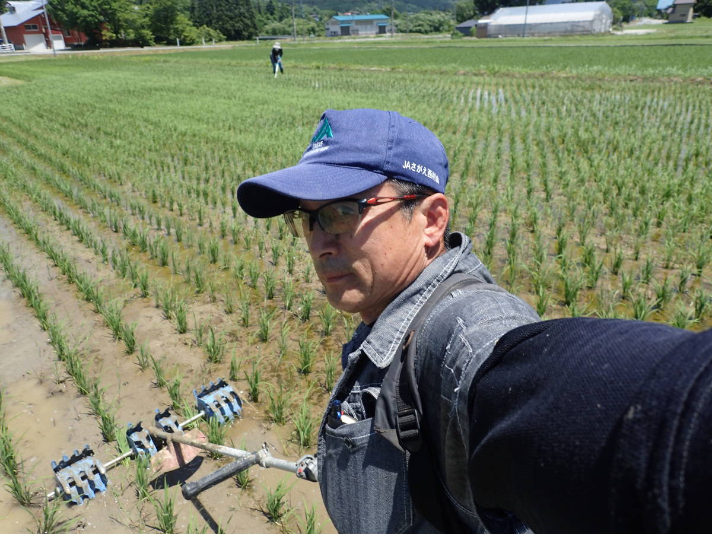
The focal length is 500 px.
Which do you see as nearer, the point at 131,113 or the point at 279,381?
the point at 279,381

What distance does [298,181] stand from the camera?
47.0 inches

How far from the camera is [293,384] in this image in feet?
9.61

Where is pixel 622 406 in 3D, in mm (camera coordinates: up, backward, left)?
(-124, -448, -238)

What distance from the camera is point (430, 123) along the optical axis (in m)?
9.59

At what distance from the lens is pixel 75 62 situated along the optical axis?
1239 inches

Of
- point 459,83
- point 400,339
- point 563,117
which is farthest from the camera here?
point 459,83

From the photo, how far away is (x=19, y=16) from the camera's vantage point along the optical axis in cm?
5138

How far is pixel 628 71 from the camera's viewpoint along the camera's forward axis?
1669cm

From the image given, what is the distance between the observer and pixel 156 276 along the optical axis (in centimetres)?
429

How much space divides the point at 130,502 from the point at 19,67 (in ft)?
108

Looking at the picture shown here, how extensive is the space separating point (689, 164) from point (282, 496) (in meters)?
6.43

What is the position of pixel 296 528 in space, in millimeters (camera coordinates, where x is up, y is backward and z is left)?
(-1093, -2092, 249)

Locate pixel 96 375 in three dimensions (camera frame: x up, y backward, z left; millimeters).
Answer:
(-662, -3049, 1579)

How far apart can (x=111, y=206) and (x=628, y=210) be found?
5.63 metres

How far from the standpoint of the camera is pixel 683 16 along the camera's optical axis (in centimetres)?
6562

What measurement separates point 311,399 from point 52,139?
8.72 metres

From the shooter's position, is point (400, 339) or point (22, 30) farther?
point (22, 30)

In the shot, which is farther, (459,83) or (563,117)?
(459,83)

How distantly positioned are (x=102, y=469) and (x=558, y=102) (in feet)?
39.9

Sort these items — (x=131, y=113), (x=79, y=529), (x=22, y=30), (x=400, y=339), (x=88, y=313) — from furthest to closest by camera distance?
1. (x=22, y=30)
2. (x=131, y=113)
3. (x=88, y=313)
4. (x=79, y=529)
5. (x=400, y=339)

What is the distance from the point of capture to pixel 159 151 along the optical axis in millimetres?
8406

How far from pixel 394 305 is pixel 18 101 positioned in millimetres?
17019
